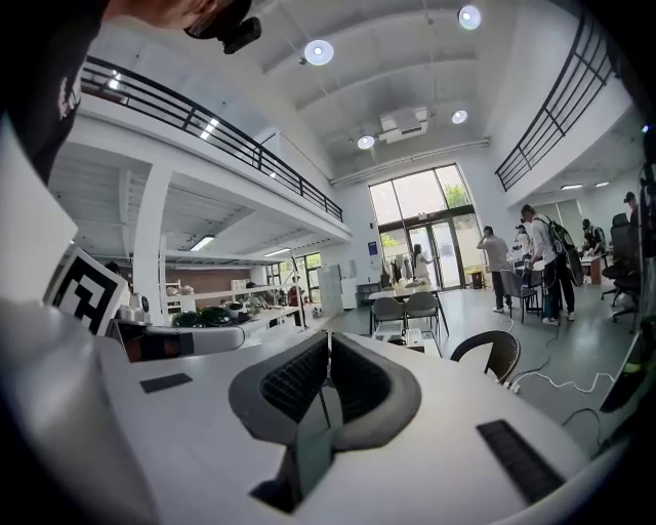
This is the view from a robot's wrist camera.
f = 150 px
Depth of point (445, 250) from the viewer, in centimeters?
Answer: 439
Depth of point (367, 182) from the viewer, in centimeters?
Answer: 550
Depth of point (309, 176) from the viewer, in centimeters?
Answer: 444
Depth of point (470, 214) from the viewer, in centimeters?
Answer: 401
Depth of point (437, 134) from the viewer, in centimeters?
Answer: 393
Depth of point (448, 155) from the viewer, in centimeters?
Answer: 409
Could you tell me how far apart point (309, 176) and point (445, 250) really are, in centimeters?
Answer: 494
